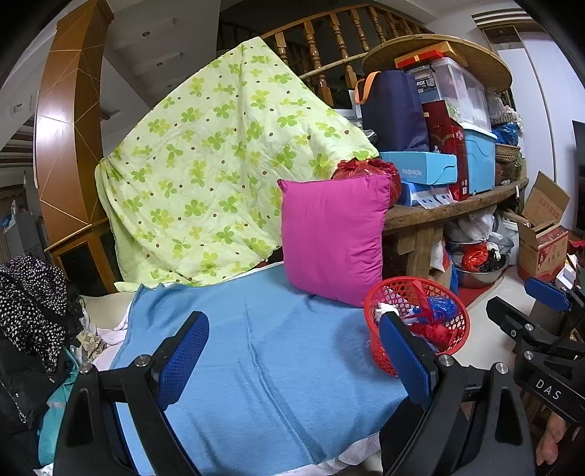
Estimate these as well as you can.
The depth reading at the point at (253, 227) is 1.180 meters.
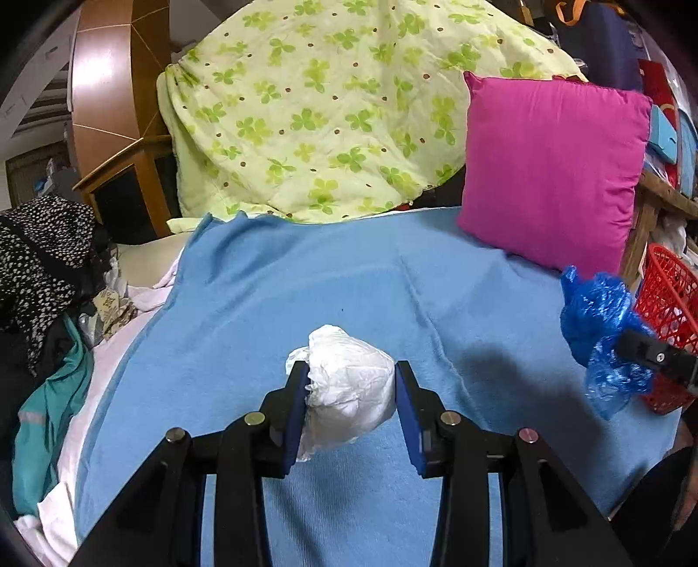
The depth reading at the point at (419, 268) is 0.439 meters.
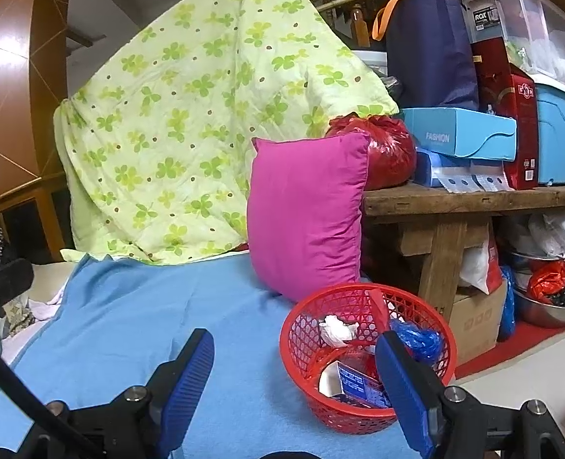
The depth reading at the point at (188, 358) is 0.102 meters.
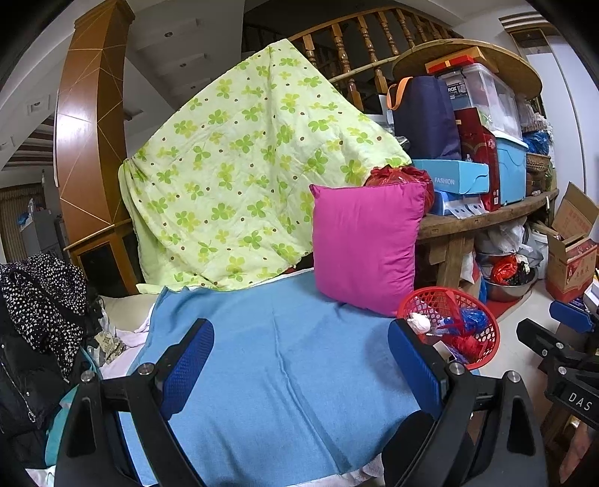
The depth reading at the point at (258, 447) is 0.322 meters.
